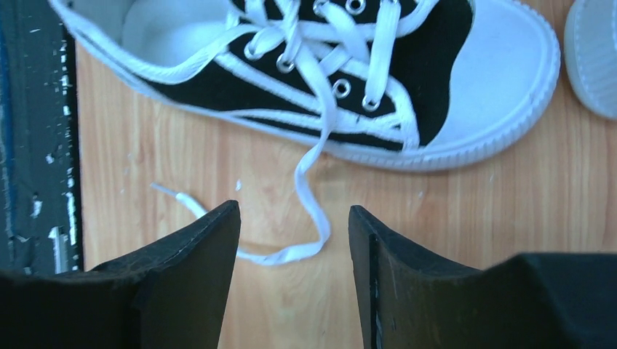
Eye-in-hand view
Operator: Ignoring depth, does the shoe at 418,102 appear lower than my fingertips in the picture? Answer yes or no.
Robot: No.
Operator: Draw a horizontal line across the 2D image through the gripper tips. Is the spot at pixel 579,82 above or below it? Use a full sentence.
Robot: In the 2D image, the spot at pixel 579,82 is above the gripper tips.
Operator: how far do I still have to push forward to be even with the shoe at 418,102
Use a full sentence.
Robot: Looking down the gripper's axis, the fingertips are behind the shoe at 418,102 by 4.1 centimeters.
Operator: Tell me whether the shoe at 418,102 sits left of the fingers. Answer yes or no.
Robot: No.
